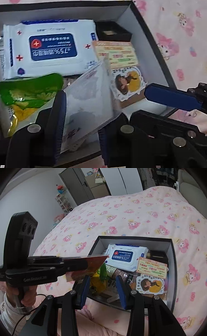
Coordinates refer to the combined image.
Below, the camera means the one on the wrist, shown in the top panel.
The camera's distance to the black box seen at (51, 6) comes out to 24.7 centimeters.
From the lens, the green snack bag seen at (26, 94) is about 21.2 centimeters away.
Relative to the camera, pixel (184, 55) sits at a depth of 44.0 centimeters.
